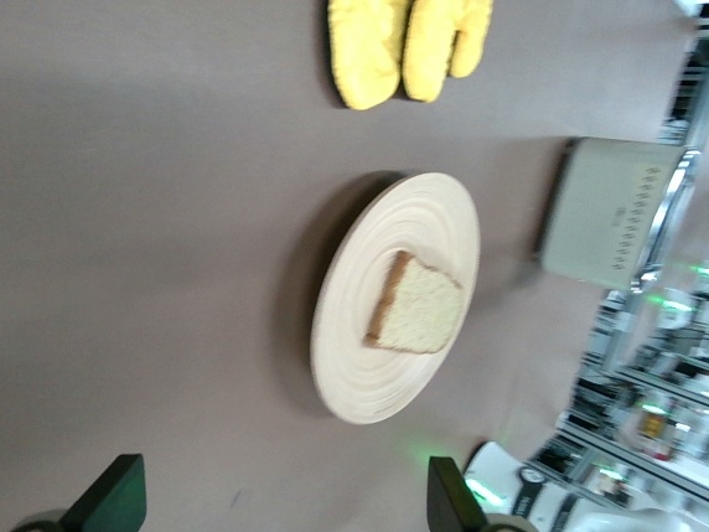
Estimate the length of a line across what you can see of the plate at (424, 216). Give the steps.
Physical size ≈ 29.2 cm
Edge pixels: (336, 414), (454, 179)
Size in pixels = √((454 - 336)² + (414 - 179)²) = 263 px
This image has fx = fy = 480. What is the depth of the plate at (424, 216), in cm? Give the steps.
Distance = focal length · physical size / size in pixels = 480 · 29.2 / 263 = 53.3 cm
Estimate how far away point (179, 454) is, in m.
0.438
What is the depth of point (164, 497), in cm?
44.1
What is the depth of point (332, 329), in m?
0.497
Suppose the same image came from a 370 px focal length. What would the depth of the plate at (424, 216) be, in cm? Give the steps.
Distance = focal length · physical size / size in pixels = 370 · 29.2 / 263 = 41.1 cm
